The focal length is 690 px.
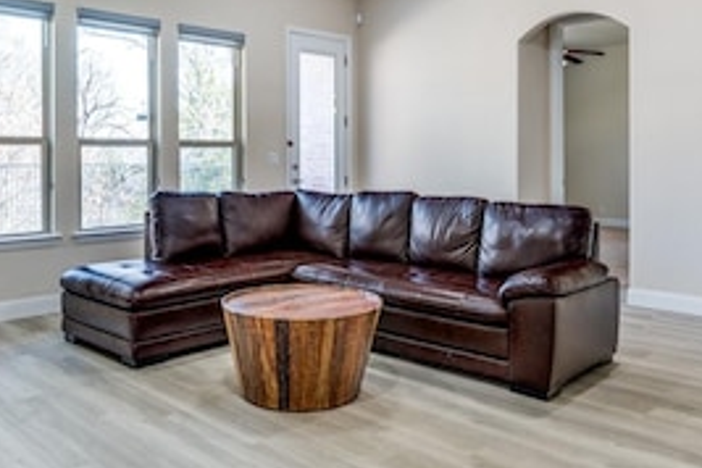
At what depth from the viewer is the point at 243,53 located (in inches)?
246

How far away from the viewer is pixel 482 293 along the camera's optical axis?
380 cm

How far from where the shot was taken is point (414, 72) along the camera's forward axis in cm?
687

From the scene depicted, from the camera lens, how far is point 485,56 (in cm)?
631

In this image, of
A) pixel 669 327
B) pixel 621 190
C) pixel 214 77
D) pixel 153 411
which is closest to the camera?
pixel 153 411

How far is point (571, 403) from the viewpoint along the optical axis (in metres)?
3.48

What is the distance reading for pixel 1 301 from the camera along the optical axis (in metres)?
4.98

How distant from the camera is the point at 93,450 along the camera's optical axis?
2.91 meters

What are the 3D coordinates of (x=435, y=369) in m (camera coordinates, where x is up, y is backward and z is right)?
(-0.74, -4.00, 0.47)

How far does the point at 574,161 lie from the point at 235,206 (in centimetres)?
771

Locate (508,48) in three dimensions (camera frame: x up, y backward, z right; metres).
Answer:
(1.69, -6.14, 1.42)

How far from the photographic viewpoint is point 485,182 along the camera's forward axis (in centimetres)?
644

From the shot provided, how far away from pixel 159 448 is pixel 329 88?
487 centimetres

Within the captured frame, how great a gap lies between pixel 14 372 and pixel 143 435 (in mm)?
1273

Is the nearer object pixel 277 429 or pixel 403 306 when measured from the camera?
pixel 277 429

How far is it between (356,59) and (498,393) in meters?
4.57

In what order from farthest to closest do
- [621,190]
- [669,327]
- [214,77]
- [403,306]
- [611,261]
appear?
1. [621,190]
2. [611,261]
3. [214,77]
4. [669,327]
5. [403,306]

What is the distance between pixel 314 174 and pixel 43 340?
3.29 m

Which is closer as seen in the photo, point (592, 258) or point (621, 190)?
point (592, 258)

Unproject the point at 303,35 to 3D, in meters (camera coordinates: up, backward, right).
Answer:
(2.01, -6.74, -0.48)

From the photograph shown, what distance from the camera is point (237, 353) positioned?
11.3 ft

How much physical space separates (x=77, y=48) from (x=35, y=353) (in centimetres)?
234

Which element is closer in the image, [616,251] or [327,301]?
[327,301]
